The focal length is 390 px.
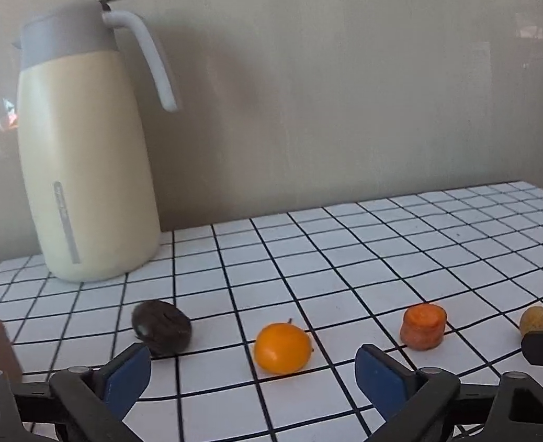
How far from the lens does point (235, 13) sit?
1.443ft

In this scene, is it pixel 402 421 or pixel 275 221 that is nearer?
pixel 402 421

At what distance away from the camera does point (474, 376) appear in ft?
0.663

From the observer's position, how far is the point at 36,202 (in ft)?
1.074

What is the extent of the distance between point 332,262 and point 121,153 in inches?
8.69

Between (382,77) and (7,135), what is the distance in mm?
506

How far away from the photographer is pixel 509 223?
0.414 metres

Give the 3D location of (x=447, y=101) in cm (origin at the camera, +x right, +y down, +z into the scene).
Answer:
(26.7, -18.5, 53.6)

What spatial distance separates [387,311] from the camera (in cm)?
27.9

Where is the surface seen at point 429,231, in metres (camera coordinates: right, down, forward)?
(0.175, 0.009, 0.410)

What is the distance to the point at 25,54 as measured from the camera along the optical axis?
0.968ft

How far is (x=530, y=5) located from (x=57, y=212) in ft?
2.616

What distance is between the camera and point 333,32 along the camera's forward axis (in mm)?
472

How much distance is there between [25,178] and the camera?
1.070 ft

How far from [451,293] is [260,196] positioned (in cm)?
29.0

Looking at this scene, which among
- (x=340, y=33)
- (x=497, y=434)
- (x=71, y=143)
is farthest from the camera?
(x=340, y=33)

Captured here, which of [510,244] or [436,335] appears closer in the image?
[436,335]

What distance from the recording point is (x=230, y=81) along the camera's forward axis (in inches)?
18.31

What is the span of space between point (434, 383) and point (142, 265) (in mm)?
341

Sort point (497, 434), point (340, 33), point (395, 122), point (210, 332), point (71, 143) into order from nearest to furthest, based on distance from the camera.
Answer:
point (497, 434) → point (210, 332) → point (71, 143) → point (340, 33) → point (395, 122)

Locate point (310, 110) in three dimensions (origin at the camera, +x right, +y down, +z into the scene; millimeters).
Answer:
(51, -144, 497)

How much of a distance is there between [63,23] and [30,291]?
0.868 feet

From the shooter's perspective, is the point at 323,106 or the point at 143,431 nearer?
the point at 143,431
